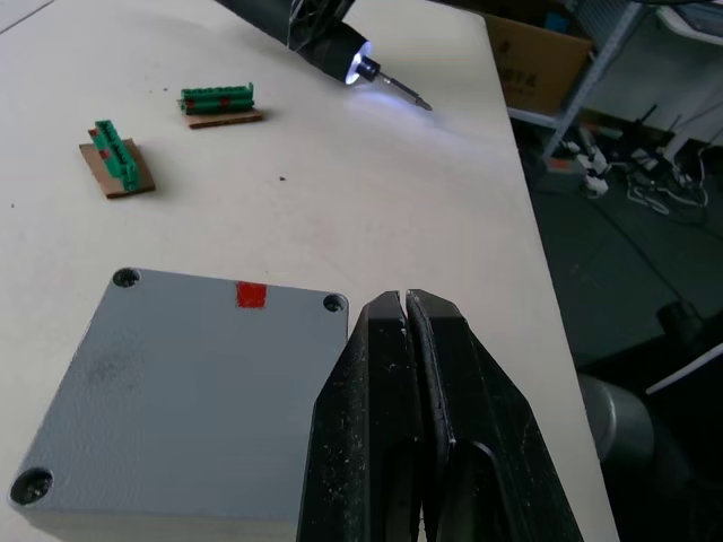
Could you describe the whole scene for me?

A black gripper reaches over a pale tabletop, next to a grey box with a red square mark near one edge. Farther back are two green parts on small brown pieces and a black tool with a glowing light and a pointed metal bit. Off the right side of the table, a cardboard box sits on a shelf and cables lie on the dark floor.

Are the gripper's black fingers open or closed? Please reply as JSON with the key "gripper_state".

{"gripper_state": "closed"}

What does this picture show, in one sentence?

It shows a robot gripper above a light-coloured table holding a grey box, two small green parts and a black tool with a lit tip.

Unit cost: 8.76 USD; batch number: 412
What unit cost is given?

The unit cost given is 8.76 USD.

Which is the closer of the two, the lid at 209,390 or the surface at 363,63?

That would be the lid at 209,390.

